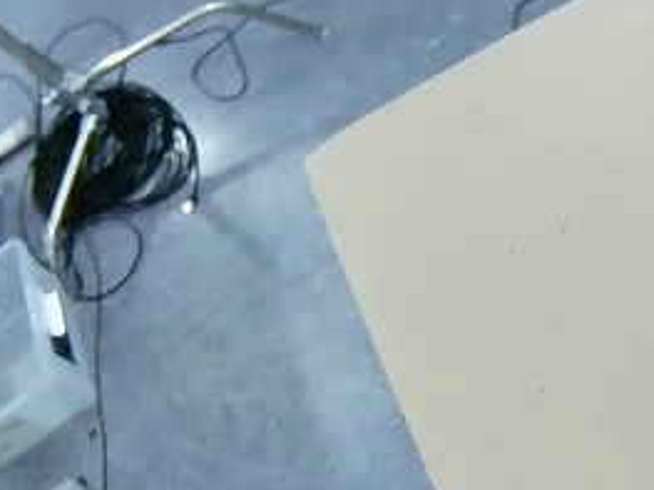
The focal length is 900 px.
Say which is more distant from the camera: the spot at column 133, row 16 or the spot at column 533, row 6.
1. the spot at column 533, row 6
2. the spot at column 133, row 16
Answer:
2
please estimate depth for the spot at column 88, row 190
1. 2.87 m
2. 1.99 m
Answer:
2
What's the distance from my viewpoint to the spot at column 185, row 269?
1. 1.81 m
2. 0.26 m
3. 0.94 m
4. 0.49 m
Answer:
1
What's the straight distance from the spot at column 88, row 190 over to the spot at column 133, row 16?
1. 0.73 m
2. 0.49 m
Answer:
2
